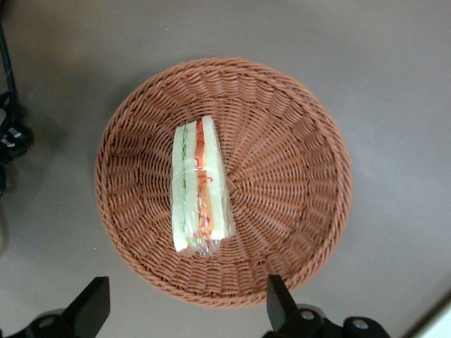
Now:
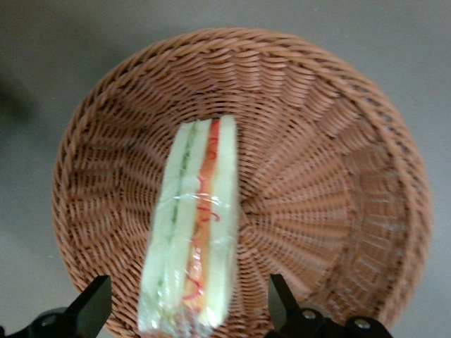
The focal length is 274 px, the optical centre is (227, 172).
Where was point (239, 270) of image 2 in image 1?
[237, 224]
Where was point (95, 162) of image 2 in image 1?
[121, 166]
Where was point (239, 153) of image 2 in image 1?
[220, 140]
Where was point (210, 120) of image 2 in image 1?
[195, 121]
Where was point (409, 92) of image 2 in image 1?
[325, 77]
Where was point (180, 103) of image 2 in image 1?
[172, 114]
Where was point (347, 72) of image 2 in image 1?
[275, 74]
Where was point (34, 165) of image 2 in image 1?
[72, 180]
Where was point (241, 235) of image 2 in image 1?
[232, 198]
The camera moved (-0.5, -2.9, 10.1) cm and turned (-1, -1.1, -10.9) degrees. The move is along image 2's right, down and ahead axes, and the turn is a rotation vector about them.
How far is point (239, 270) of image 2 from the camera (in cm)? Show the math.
Same point in image 1: (237, 224)
Lens distortion: small
With the camera's turn undone = (237, 224) rotated by (1, 1.1, 10.9) degrees = (233, 221)
Parallax in y = 221 − 270 = -49 px
Pixels from centre = 221 − 172 = 49 px
Depth = (focal length × move down − pixels from centre × move ahead) ÷ parallax = (274 × (-2.9) − 49 × 10.1) ÷ (-49) = (-794.6 − 494.9) ÷ (-49) = -1289.5 ÷ (-49) = 26.3 cm
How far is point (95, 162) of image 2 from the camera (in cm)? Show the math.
Same point in image 1: (121, 166)
Lens distortion: small
With the camera's turn undone = (121, 166) rotated by (1, 1.1, 10.9) degrees = (130, 142)
Parallax in x = 130 − 95 = 35 px
Pixels from centre = 130 − 227 = -97 px
Depth = (focal length × move right − pixels from centre × move ahead) ÷ parallax = (274 × (-0.5) − (-97) × 10.1) ÷ 35 = (-137 − (-979.7)) ÷ 35 = 842.7 ÷ 35 = 24.1 cm
